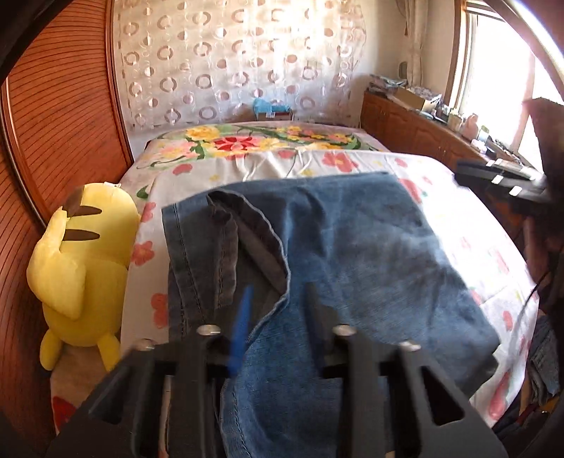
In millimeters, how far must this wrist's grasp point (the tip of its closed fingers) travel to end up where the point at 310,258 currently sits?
54

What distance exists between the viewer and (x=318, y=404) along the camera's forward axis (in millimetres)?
95

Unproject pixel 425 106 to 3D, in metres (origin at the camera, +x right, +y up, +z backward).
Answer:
(1.193, 1.052, -1.212)

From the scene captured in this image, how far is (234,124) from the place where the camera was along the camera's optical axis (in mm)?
1210

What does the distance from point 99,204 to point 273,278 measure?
0.455m

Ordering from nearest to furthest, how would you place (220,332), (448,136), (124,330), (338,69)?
(220,332) → (124,330) → (448,136) → (338,69)

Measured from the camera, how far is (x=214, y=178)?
0.993 feet

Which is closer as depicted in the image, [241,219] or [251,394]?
[251,394]

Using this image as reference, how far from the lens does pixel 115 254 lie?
14.90 inches

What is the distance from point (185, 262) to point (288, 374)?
0.353 feet

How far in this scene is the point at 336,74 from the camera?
1561mm

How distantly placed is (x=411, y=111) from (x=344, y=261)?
72.77 inches

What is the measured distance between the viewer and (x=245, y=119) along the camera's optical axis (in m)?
1.779

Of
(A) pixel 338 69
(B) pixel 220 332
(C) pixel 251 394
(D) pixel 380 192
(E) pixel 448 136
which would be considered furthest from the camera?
(A) pixel 338 69

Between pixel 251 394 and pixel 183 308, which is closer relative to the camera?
pixel 251 394

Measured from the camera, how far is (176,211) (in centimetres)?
16.3

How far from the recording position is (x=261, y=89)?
5.276 feet

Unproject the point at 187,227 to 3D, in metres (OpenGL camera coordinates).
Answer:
(-0.070, 0.008, -0.161)

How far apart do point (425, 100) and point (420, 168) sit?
152.4 centimetres

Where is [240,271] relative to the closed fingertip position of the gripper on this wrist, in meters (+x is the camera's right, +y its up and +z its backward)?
(-0.024, 0.012, -0.015)

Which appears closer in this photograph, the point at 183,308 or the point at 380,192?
the point at 183,308

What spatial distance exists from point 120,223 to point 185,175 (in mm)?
241

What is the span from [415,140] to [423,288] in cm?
175.1

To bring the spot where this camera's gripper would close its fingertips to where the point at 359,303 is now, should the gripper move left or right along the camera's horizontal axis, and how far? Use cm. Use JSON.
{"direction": "right", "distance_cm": 6.3}

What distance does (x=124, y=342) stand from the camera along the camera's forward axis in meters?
0.142

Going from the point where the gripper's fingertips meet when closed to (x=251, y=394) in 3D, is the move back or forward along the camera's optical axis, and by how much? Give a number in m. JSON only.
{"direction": "back", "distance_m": 0.029}

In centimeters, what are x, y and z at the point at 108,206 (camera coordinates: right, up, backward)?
(-37.2, 6.9, -37.6)
